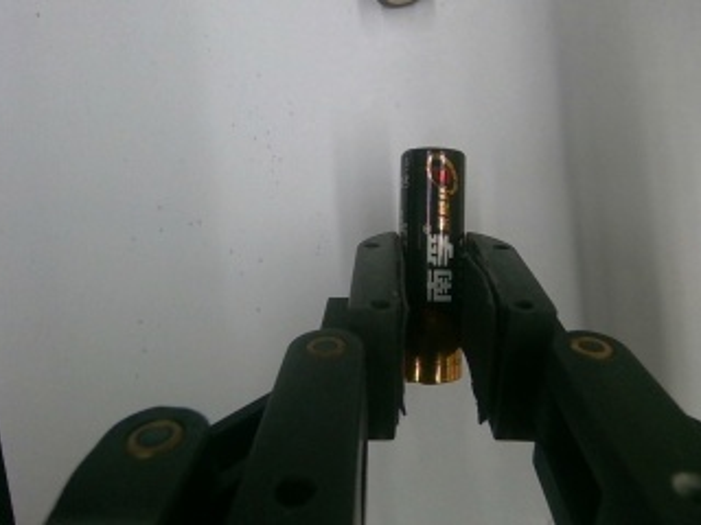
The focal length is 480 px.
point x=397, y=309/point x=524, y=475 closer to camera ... point x=397, y=309
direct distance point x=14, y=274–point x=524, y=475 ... 16 centimetres
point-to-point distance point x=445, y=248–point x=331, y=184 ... 5 centimetres
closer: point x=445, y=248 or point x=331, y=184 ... point x=445, y=248
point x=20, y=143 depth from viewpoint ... 14 centimetres
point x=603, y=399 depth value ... 6 centimetres
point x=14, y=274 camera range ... 14 centimetres
